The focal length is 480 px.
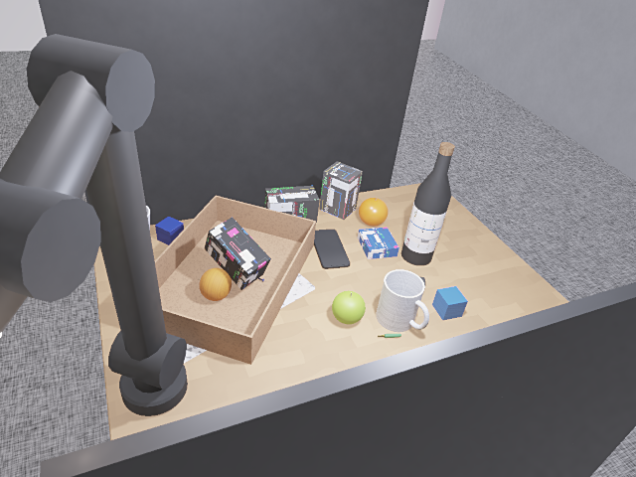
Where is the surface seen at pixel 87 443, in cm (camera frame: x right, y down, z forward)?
(-77.5, 69.1, 161.7)

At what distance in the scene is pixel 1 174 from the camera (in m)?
0.376

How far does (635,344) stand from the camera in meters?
0.691

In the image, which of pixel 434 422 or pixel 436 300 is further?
pixel 436 300

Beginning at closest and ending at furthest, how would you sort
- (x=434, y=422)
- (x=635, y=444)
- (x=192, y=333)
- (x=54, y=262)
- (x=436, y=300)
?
(x=54, y=262) < (x=434, y=422) < (x=192, y=333) < (x=436, y=300) < (x=635, y=444)

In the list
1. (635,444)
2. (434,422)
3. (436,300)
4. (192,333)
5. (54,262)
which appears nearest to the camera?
(54,262)

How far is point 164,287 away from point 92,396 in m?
1.011

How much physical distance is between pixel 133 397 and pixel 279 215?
0.530 meters

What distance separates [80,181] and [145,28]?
883 millimetres

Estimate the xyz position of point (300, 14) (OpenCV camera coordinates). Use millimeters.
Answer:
(-46, -590, 1265)

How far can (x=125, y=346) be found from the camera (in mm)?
725

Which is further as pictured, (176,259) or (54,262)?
(176,259)

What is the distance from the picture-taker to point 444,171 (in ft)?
3.350

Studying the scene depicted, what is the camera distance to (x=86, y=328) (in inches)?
78.65

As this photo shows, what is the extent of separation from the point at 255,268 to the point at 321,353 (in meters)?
0.206

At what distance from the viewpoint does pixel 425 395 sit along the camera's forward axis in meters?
0.518

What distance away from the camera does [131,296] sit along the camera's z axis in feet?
2.119

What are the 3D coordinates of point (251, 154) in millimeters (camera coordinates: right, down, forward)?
(-201, -255, 1461)

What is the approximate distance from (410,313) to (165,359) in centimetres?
47.3

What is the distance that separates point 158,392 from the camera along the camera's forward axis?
0.783 m

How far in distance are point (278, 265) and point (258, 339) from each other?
24.8 centimetres

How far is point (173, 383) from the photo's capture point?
2.621 ft

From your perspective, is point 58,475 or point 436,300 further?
point 436,300
